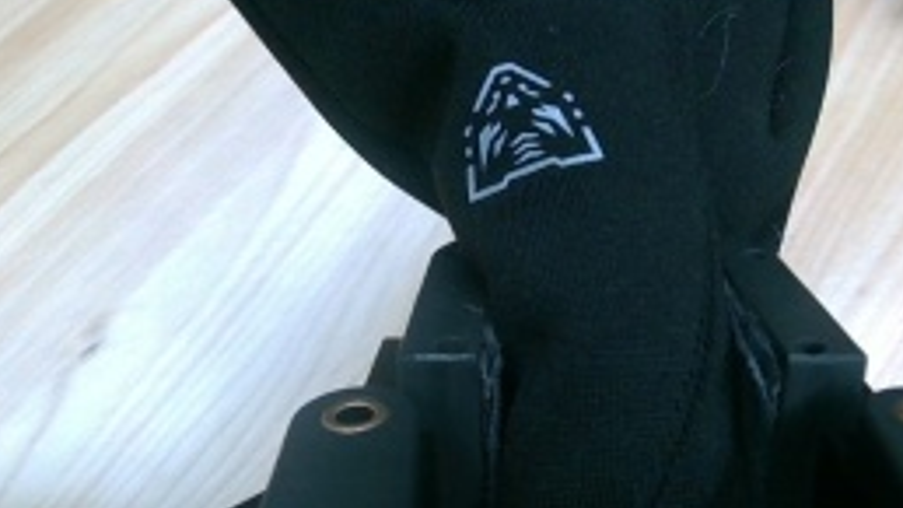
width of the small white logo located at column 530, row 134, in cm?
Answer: The width across the small white logo located at column 530, row 134 works out to 1.4 centimetres.
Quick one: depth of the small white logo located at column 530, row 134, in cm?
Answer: The z-distance from the camera to the small white logo located at column 530, row 134 is 9.1 centimetres.
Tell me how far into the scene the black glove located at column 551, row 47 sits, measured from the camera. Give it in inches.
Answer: From the lens, the black glove located at column 551, row 47 is about 3.7 inches away.
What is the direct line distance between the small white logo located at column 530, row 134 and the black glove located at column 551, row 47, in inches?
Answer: The small white logo located at column 530, row 134 and the black glove located at column 551, row 47 are 0.5 inches apart.
